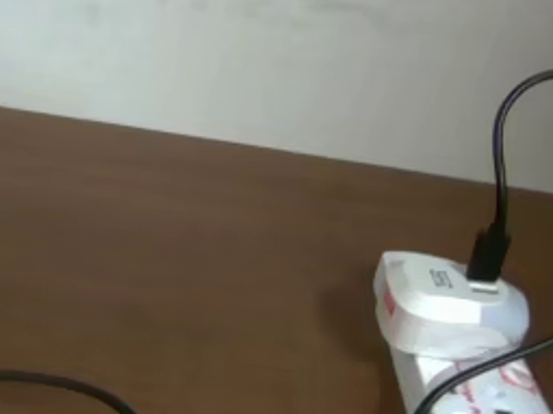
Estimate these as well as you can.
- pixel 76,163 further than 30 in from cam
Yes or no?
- no
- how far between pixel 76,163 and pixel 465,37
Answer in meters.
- roughly 0.334 m
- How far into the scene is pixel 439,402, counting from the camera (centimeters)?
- roughly 34.8 cm
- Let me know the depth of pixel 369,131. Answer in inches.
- roughly 25.3 in
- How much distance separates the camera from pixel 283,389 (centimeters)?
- roughly 36.8 cm
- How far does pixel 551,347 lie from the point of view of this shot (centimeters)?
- roughly 45.7 cm
